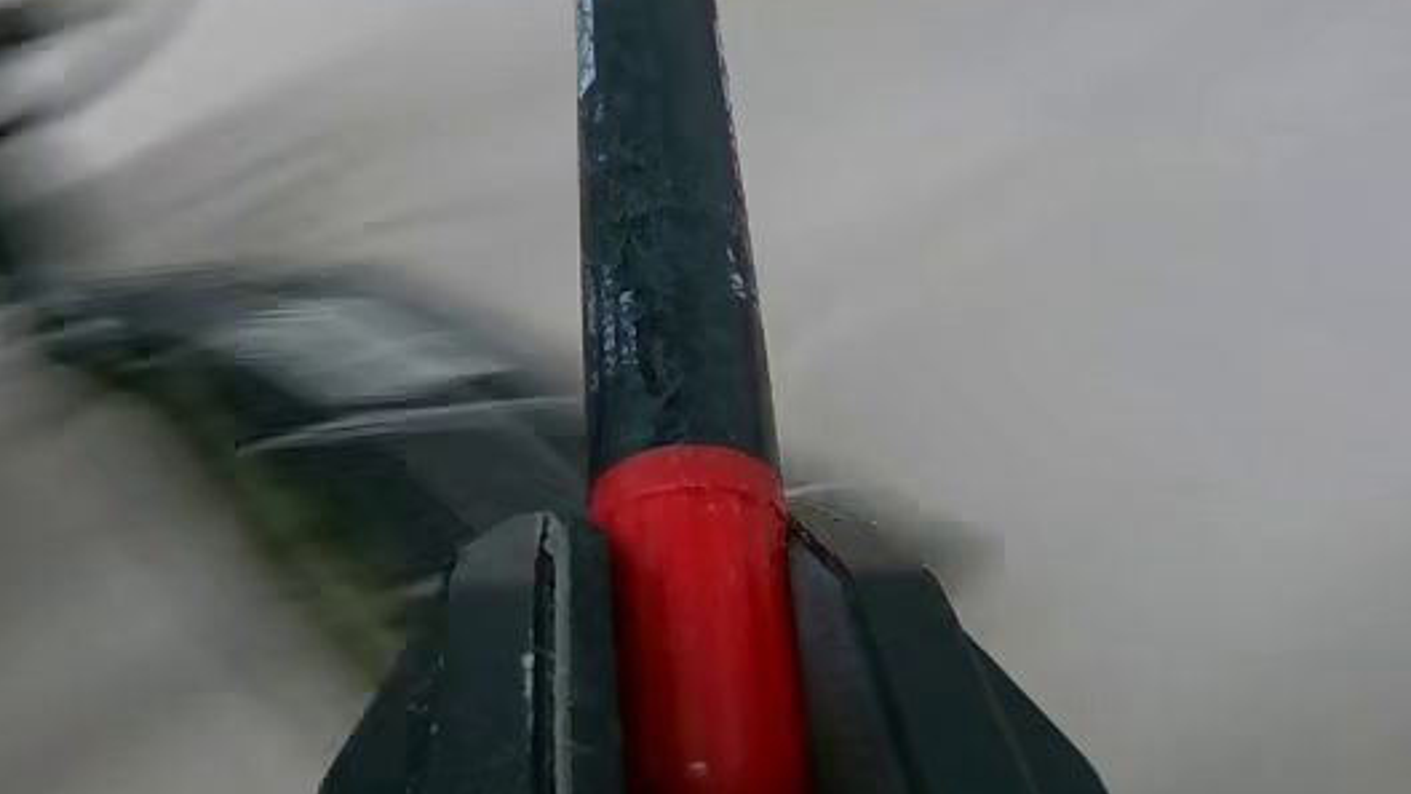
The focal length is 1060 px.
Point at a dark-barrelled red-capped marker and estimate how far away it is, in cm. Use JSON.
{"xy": [688, 501], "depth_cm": 8.7}
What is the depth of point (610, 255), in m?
0.11
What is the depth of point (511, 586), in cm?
7.6
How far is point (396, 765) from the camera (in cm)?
6.4
